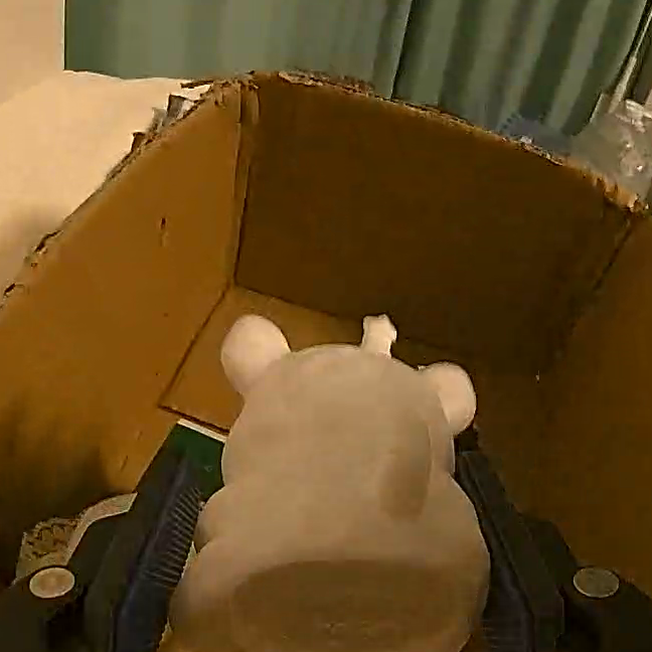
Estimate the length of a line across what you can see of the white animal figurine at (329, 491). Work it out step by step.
Real size ≈ 4.1 cm
Edge pixels: (223, 471), (476, 519)
Size in pixels = √((476 - 223)² + (519 - 471)²) = 258 px
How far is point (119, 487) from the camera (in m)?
0.262
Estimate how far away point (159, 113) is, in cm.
47.1
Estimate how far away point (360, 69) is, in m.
1.839
